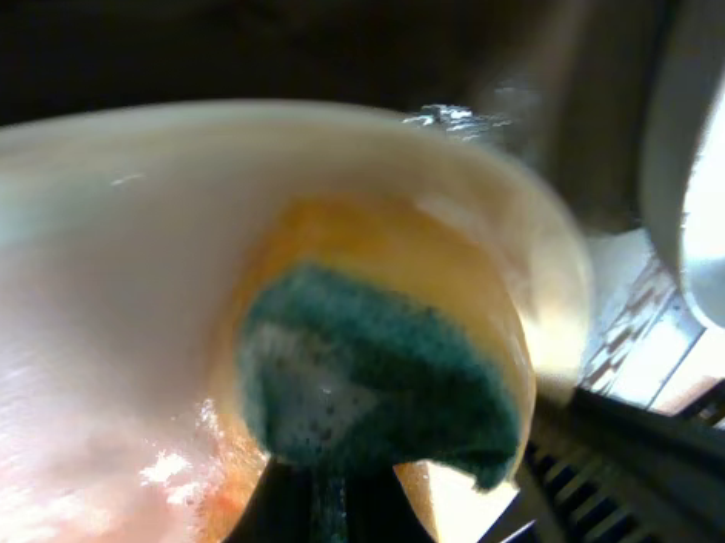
Can you tell how far the spot at pixel [148, 333] is from the camera?
[A] 1.6 in
[B] 0.7 in
[C] 3.4 in
[D] 7.5 in
[C]

I'd like the distance from the camera to the spot at pixel [345, 260].
[A] 5.7 in
[B] 3.3 in
[B]

Straight-line distance, the spot at pixel [116, 302] to the spot at pixel [339, 449]?
[A] 3.2 in
[B] 1.7 in
[B]

Depth to the spot at pixel [54, 349], please.
[A] 3.2 in
[B] 2.2 in
[C] 4.7 in
[A]

What distance separates the spot at pixel [345, 328] from the camera?
[A] 5.8 in
[B] 11.1 in
[C] 3.0 in
[D] 21.1 in
[C]

Work out how far the spot at pixel [248, 309] is from the camera's viewpoint.
[A] 6.1 in
[B] 3.3 in
[B]

What is the distance between the camera and the spot at pixel [116, 302]?
[A] 1.7 in
[B] 6.3 in
[C] 3.2 in
[D] 12.2 in
[C]

How far does the spot at pixel [339, 449] lie from the point of view of this shot?
[A] 10.2 in
[B] 5.5 in
[C] 2.9 in
[D] 1.6 in
[C]

